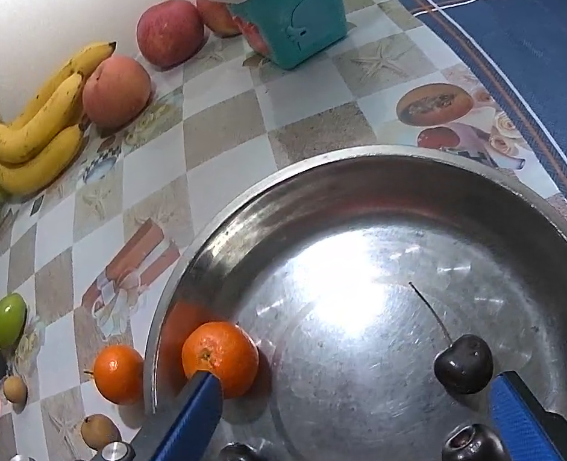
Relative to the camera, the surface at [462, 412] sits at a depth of 14.3 centimetres.
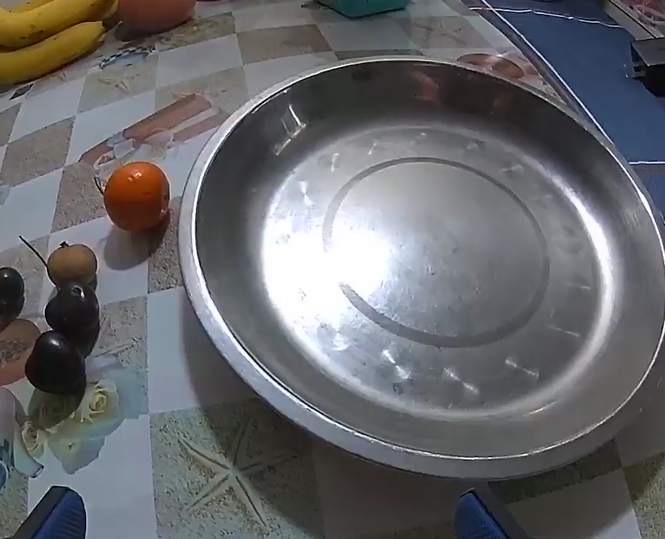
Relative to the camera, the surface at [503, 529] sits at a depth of 8.2 centimetres.
